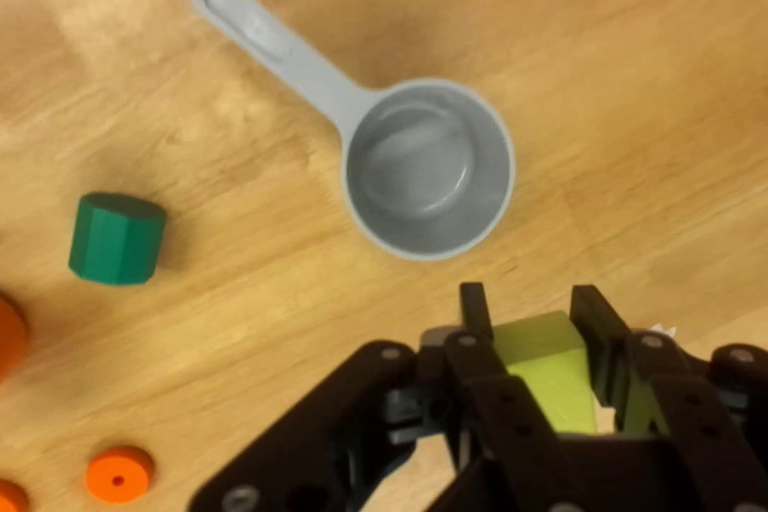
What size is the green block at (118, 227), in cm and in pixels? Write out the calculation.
Actual size ≈ 4.8 cm
Edge pixels: (109, 283), (125, 194)
Size in the image = √((125 − 109)² + (283 − 194)²) = 90 px
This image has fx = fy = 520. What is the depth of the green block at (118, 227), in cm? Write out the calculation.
Depth = focal length × actual size / size in the image = 520 × 4.8 / 90 = 27.7 cm
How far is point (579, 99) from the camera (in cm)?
31.4
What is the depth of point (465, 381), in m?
0.104
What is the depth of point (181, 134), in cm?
28.2
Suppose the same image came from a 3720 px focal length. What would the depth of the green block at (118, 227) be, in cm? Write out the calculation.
Depth = focal length × actual size / size in the image = 3720 × 4.8 / 90 = 198.4 cm
